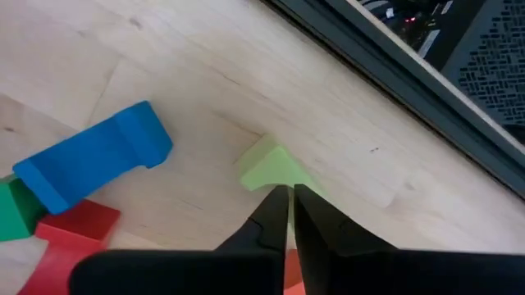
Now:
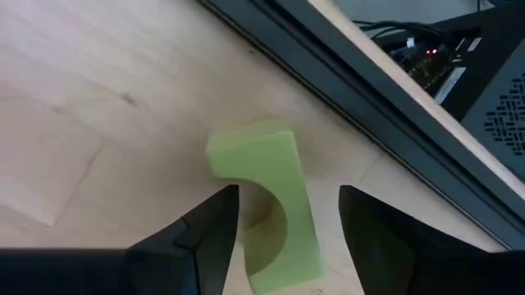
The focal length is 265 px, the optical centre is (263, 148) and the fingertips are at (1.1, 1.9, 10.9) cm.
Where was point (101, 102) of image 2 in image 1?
[114, 26]
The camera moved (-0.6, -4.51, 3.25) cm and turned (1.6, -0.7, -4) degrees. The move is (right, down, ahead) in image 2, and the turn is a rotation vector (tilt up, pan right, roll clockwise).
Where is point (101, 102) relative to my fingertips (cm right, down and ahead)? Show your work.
In image 1: (114, 26)
Lens distortion: small
With the camera's turn undone = (114, 26) rotated by (-1.6, 0.7, 4) degrees = (129, 26)
Shift in y = 26 - 102 = -76 px
Pixels from centre = 26 - 148 = -122 px
Depth = (focal length * move down - pixels from centre * move ahead) / shift = (265 * (-4.51) - (-122) * 3.25) / (-76) = (-1195.15 - (-396.5)) / (-76) = -798.65 / (-76) = 10.5 cm
Right of the camera = (x - centre x) * depth / focal length = (101 - 263) * 10.5 / 265 = -6.4 cm
Down from the camera = (y - centre y) * depth / focal length = (102 - 148) * 10.5 / 265 = -1.8 cm
From the fingertips = (right, down, depth) - fingertips = (-6.4, -1.8, 10.5) - (1.1, 1.9, 10.9) = (-7.5, -3.7, -0.4) cm
Would closing now pinch that exact spot? no
